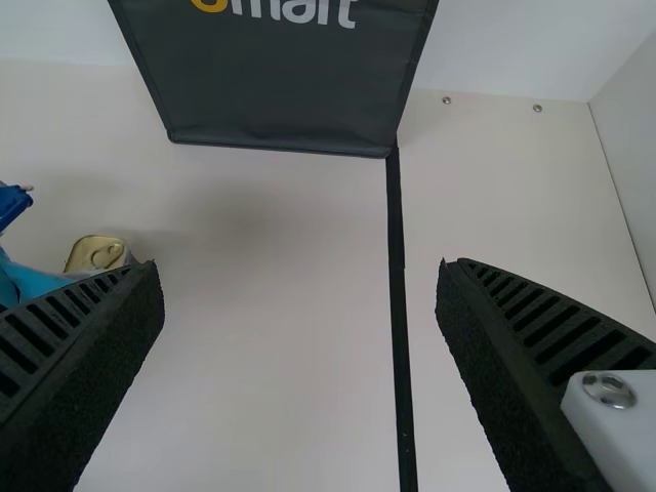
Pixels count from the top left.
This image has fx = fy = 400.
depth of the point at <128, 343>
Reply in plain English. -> The point at <128, 343> sits about 94 millimetres away.
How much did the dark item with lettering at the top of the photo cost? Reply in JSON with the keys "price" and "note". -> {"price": null, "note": "The photo can't show what it cost."}
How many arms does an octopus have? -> An octopus has eight arms.
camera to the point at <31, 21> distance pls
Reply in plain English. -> Approximately 522 millimetres.
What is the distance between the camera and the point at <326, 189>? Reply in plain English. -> Its depth is about 515 millimetres.
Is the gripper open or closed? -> It is open.
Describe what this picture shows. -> Two black, ridged gripper fingers reach over a pale surface with a black strip running along it, with a dark panel with lettering at the top and a small metal tin and something blue at the left.
